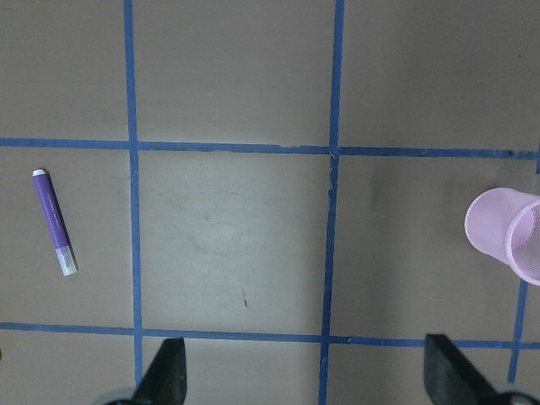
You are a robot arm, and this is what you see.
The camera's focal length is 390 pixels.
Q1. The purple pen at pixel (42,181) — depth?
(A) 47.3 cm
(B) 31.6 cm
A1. A

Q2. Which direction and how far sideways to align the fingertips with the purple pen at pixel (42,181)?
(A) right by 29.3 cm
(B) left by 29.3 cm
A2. B

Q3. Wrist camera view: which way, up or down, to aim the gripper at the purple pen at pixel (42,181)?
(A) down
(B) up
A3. B

